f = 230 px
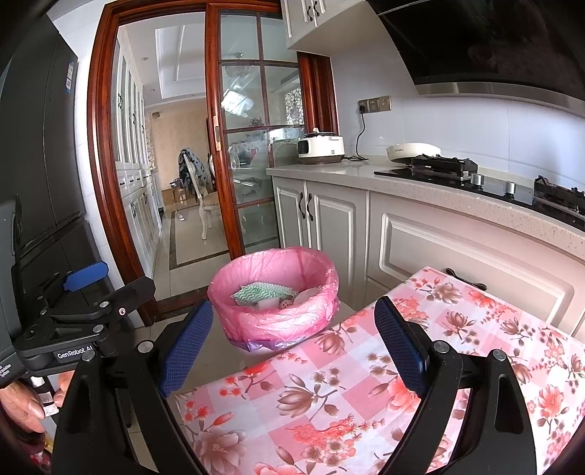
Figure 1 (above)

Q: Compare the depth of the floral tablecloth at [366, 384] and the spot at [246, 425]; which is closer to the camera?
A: the spot at [246, 425]
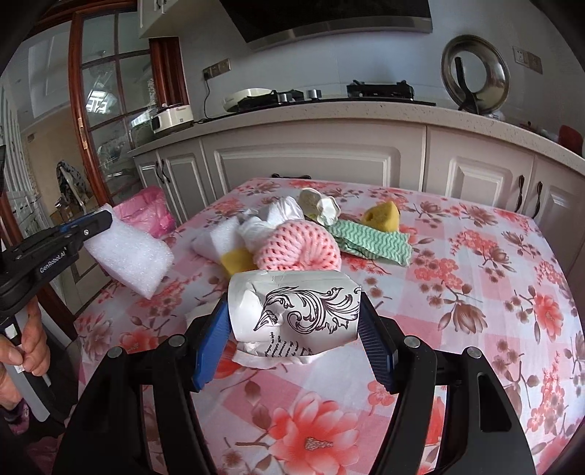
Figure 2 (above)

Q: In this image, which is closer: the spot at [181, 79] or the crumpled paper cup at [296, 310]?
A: the crumpled paper cup at [296, 310]
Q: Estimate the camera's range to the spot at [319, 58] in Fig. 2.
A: 82.1 centimetres
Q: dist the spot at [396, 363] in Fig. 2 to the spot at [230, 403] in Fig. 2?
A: 17.2 centimetres
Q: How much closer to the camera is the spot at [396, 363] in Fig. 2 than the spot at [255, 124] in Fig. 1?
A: 125.8 centimetres
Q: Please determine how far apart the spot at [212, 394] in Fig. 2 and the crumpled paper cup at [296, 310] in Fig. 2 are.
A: 15.6 centimetres
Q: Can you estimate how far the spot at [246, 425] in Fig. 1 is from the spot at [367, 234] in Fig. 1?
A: 66.9 centimetres
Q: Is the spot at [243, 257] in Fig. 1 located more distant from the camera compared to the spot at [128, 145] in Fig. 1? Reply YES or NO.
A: NO
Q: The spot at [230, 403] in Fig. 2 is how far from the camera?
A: 16.2 centimetres
